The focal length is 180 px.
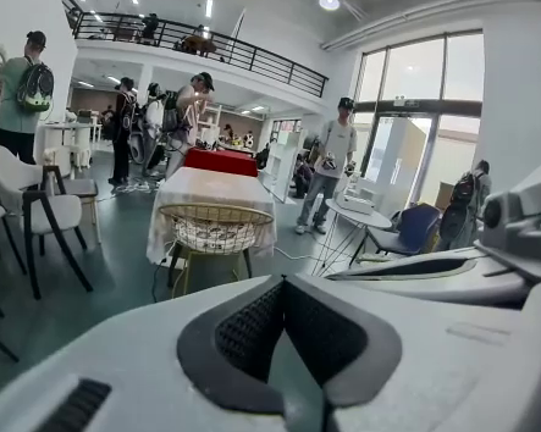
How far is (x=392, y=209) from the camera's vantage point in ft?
9.977

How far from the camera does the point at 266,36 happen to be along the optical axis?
384.9cm

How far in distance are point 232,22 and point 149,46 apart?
7.863ft

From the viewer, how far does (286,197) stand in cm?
332.8

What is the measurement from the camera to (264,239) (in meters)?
1.107

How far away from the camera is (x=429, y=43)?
2.169 m

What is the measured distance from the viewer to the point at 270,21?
143.20 inches

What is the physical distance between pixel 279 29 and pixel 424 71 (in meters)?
4.284

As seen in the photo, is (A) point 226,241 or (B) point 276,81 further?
(B) point 276,81

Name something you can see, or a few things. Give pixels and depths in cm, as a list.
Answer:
- chair (214,231): 100.3 cm

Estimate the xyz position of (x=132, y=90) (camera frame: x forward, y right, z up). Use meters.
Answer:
(1.996, -2.100, 1.754)

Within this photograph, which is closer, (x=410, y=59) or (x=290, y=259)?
(x=290, y=259)

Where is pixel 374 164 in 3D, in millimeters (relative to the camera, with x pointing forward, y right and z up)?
(4125, 2642, 1266)

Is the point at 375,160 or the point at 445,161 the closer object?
the point at 445,161

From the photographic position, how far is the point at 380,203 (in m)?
2.854

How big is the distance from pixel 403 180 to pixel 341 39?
468.9 centimetres

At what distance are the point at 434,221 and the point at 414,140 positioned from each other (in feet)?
7.315

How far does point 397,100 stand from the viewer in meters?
3.258
